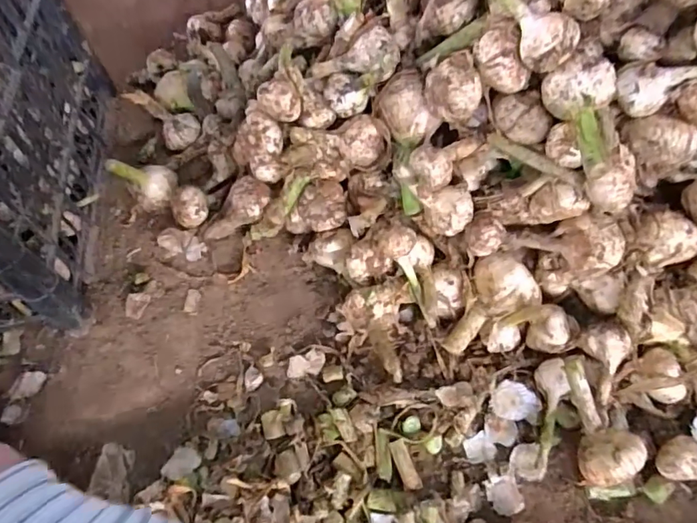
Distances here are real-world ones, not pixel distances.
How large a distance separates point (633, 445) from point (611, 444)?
0.67 inches

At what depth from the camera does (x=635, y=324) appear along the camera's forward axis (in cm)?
44.4

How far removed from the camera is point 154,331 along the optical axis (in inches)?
22.04

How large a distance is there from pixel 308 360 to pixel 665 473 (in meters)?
0.345

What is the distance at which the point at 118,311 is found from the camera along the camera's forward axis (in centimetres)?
58.2

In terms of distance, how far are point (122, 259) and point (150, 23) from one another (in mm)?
570

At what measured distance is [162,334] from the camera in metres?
0.556

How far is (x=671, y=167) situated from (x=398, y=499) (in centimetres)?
37.4

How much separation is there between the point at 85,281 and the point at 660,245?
2.074 feet

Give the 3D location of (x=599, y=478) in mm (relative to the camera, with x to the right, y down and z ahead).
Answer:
(214, 185, 410)

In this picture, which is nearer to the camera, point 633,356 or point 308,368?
point 633,356

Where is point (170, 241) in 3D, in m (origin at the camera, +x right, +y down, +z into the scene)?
(-0.224, -0.026, 0.608)

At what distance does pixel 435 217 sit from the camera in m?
0.481

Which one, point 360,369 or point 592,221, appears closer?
point 592,221

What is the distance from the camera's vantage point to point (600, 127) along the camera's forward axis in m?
0.369

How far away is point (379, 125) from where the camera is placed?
0.493 m

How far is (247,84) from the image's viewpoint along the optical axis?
622 mm

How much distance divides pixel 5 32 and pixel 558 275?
640 millimetres

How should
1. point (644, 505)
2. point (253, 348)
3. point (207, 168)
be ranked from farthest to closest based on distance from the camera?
point (207, 168) > point (253, 348) > point (644, 505)

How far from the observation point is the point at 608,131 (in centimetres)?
37.2

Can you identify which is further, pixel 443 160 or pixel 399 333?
pixel 399 333

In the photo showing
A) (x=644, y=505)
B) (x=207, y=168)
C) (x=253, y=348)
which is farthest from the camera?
(x=207, y=168)

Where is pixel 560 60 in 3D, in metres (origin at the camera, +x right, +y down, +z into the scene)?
(0.172, -0.163, 0.391)
